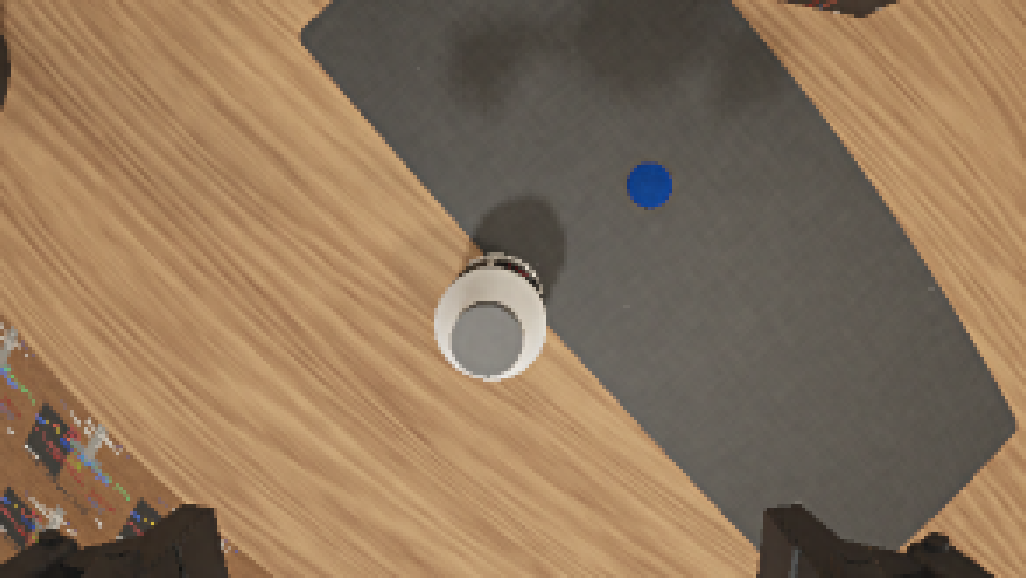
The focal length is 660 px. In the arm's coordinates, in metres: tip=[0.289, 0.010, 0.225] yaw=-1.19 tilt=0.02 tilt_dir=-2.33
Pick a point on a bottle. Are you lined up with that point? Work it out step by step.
Bottle: pixel (491, 324)
Where the gripper would land: (506, 354)
Offset right in the picture ≈ -0.006 m
Offset up in the picture ≈ 0.012 m
Picture right, in the arm's axes = (cos(yaw), sin(yaw)) = (cos(-1.19), sin(-1.19)) = (0.372, -0.928)
Picture up, in the arm's axes = (-sin(yaw), cos(yaw)) = (0.928, 0.372)
Move = offset right * picture right + offset up * picture up = -0.006 * (0.372, -0.928) + 0.012 * (0.928, 0.372) = (0.009, 0.010) m
Goal = tip + move = (0.289, 0.010) + (0.009, 0.010) = (0.298, 0.020) m
Distance to move = sqrt(0.009^2 + 0.010^2) = 0.013 m
Lined up (within 0.02 m)? 0.013 < 0.02, so yes
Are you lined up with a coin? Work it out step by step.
Coin: pixel (649, 183)
Where the gripper would land: (506, 354)
Offset right in the picture ≈ 0.077 m
Offset up in the picture ≈ 0.068 m
Picture right, in the arm's axes = (cos(yaw), sin(yaw)) = (cos(-1.19), sin(-1.19)) = (0.372, -0.928)
Picture up, in the arm's axes = (-sin(yaw), cos(yaw)) = (0.928, 0.372)
Move = offset right * picture right + offset up * picture up = 0.077 * (0.372, -0.928) + 0.068 * (0.928, 0.372) = (0.092, -0.046) m
Goal = tip + move = (0.289, 0.010) + (0.092, -0.046) = (0.381, -0.036) m
Distance to move = sqrt(0.092^2 + (-0.046)^2) = 0.103 m
Lined up (within 0.02 m)? 0.103 >= 0.02, so no
